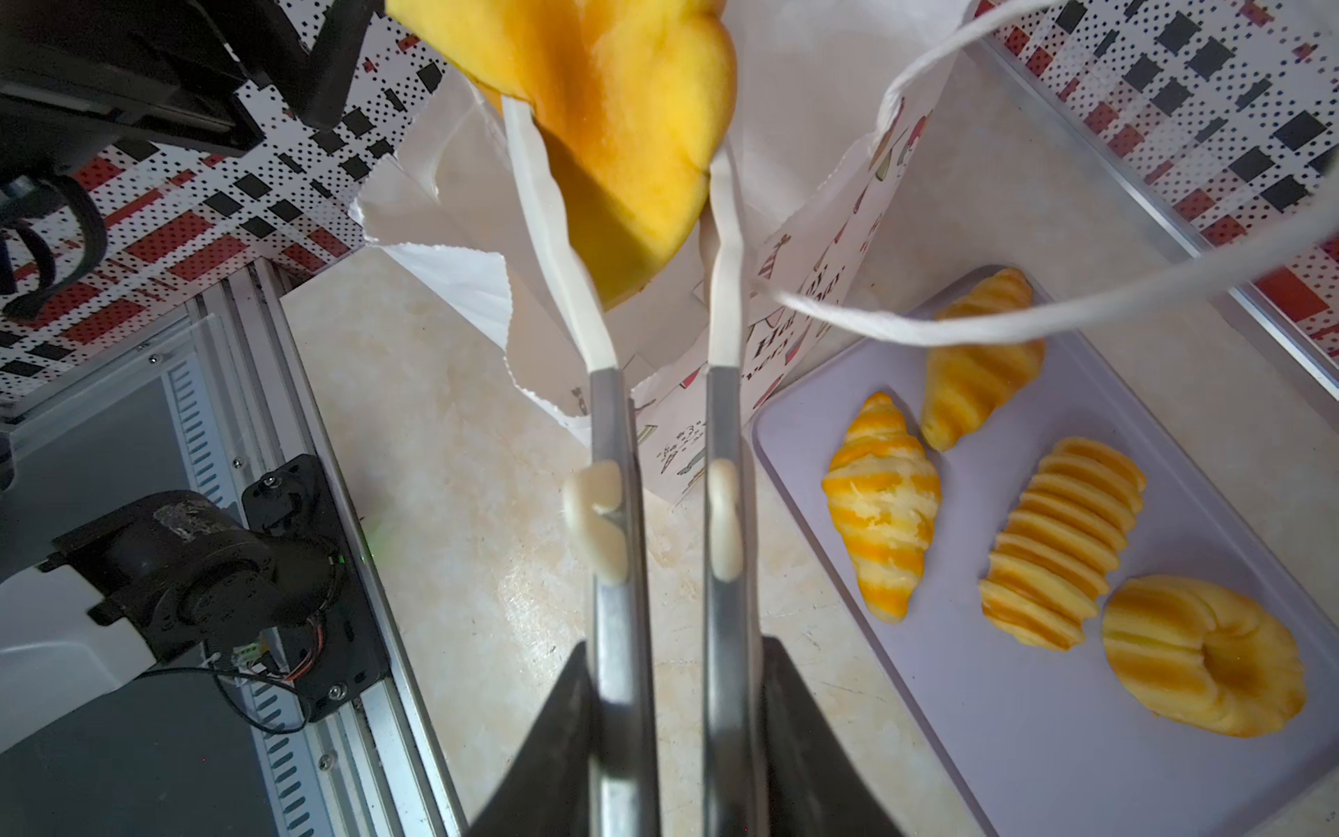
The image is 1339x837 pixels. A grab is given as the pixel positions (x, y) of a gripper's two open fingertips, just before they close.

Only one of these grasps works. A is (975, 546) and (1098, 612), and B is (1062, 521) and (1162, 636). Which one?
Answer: A

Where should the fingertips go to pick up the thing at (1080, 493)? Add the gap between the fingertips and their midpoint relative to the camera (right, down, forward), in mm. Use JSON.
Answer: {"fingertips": [[1018, 467], [1110, 576]], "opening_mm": 89, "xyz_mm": [288, 75, 347]}

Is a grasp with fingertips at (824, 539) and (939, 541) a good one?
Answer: Yes

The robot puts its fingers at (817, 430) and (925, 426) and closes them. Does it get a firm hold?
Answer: No

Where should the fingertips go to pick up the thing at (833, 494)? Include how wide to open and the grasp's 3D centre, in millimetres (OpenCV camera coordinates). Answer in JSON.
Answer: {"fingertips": [[828, 524], [944, 493]], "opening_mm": 89, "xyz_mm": [160, 69, 354]}

